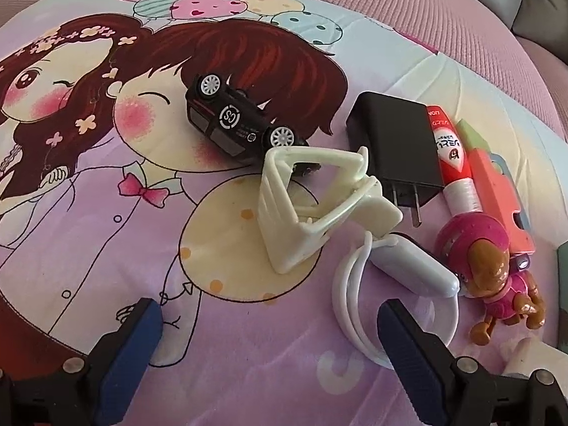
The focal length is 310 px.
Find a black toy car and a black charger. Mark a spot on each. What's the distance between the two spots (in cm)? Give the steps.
Black toy car: at (223, 111), depth ≈ 12.9 cm
Black charger: at (392, 127), depth ≈ 13.5 cm
Difference in the image plane ≈ 8.0 cm
Depth difference = 13.5 - 12.9 = 0.6 cm
Straight-line distance = √(difference in the image plane² + depth difference²) = √(8.0² + 0.6²) = 8.0 cm
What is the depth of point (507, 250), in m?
0.106
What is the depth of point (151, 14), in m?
0.196
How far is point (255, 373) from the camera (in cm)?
10.8
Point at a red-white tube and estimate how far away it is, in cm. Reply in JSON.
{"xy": [462, 197], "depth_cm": 14.2}
